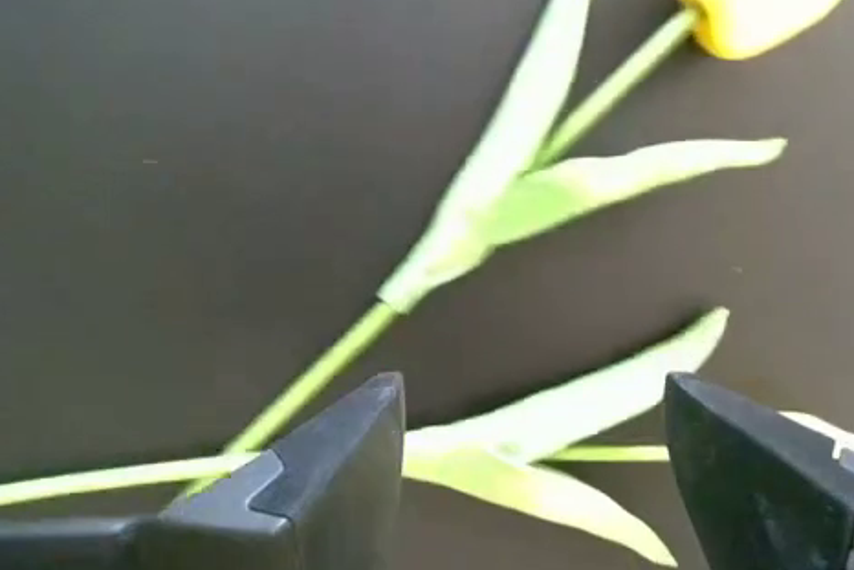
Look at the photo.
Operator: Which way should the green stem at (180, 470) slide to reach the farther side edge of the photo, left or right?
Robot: right
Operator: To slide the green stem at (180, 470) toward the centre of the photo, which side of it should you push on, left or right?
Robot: left
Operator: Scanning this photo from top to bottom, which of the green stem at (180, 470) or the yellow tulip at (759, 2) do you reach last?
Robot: the green stem
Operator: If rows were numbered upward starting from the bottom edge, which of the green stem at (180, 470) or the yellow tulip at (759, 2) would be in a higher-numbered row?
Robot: the yellow tulip
